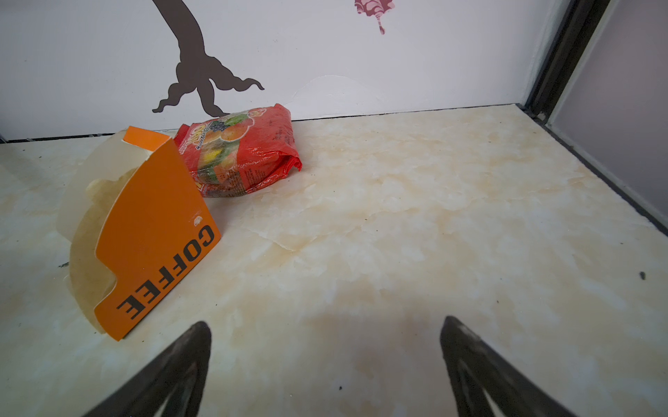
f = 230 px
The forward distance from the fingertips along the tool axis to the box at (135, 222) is 8.1 cm.
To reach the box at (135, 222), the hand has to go left.
